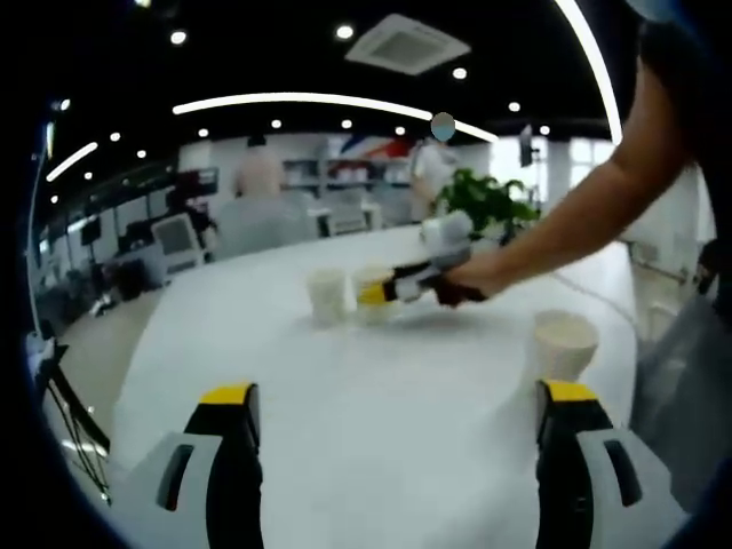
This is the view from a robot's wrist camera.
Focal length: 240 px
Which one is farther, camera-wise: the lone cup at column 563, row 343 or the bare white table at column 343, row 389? bare white table
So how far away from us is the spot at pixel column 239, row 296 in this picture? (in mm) 516
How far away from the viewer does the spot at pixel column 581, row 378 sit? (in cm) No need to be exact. 23
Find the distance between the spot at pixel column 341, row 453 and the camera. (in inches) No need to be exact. 7
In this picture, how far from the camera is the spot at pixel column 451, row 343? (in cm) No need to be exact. 34
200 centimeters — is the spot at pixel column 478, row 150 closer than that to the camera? no
